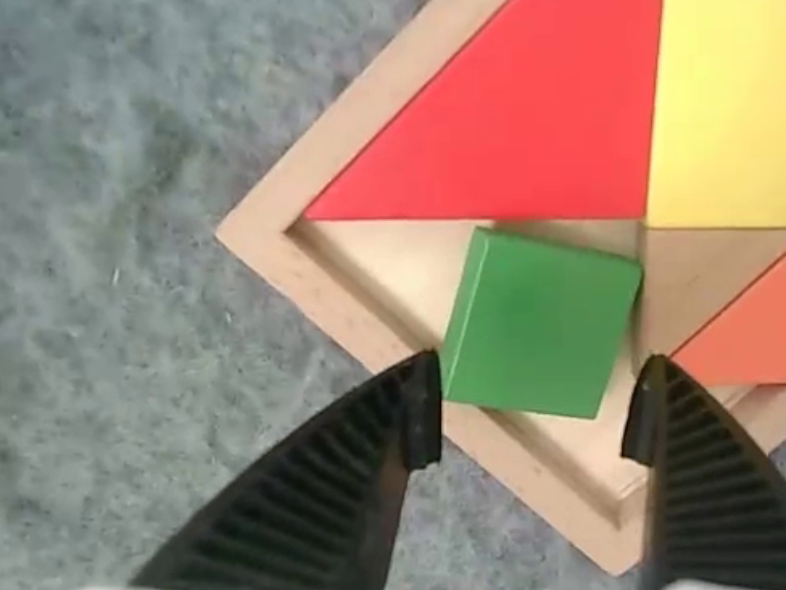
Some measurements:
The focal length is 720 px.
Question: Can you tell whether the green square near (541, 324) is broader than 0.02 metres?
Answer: yes

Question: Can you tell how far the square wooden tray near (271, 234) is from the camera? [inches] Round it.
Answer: 6 inches

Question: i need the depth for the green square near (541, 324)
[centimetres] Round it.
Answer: 15 centimetres

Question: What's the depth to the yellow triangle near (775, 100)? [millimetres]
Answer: 143 millimetres

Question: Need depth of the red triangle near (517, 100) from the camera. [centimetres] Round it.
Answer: 14 centimetres

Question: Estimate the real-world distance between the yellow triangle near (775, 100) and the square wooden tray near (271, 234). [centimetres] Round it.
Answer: 10 centimetres

